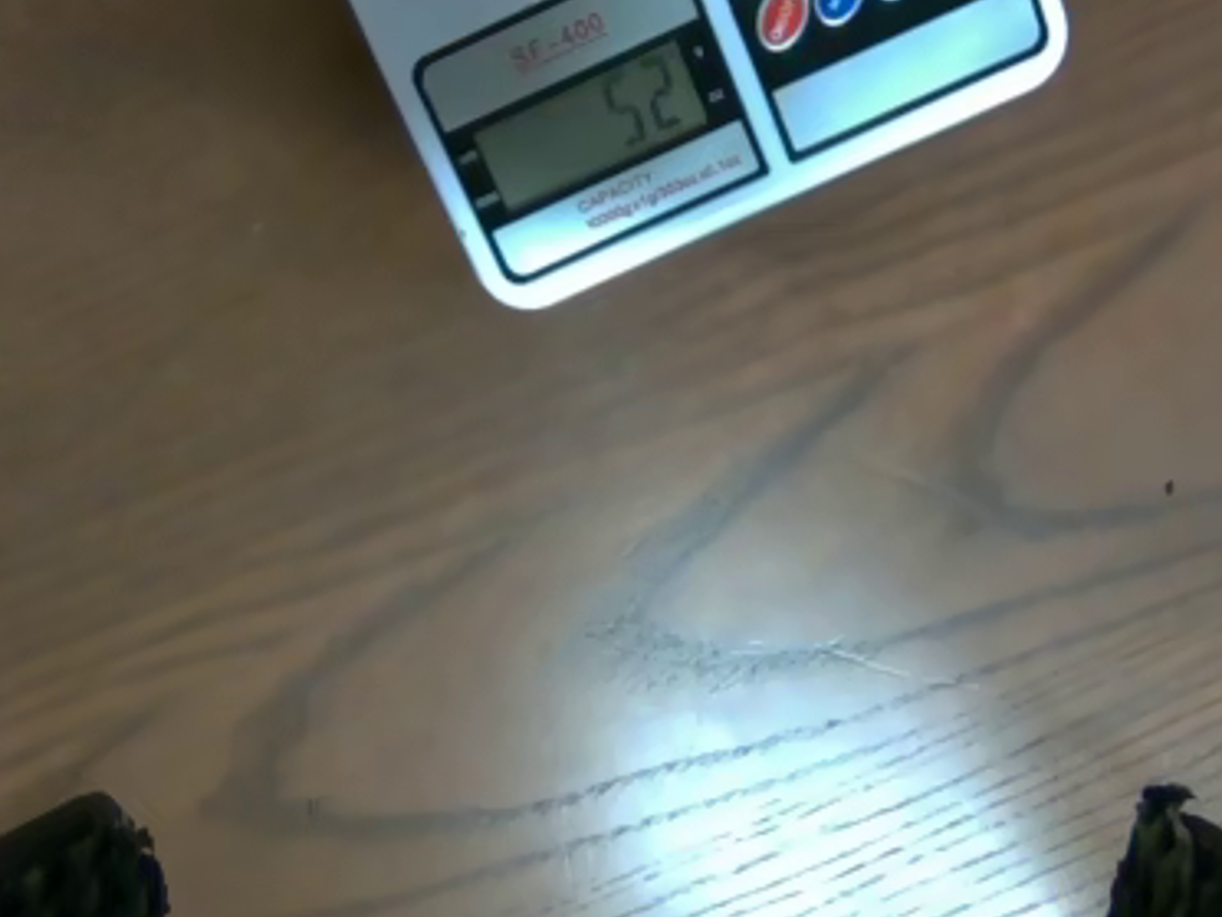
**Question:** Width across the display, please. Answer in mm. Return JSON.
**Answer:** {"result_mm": 20}

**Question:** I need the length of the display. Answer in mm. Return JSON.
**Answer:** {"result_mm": 51}

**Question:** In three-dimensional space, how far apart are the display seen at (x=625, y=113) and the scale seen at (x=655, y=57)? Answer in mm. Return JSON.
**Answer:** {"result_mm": 14}

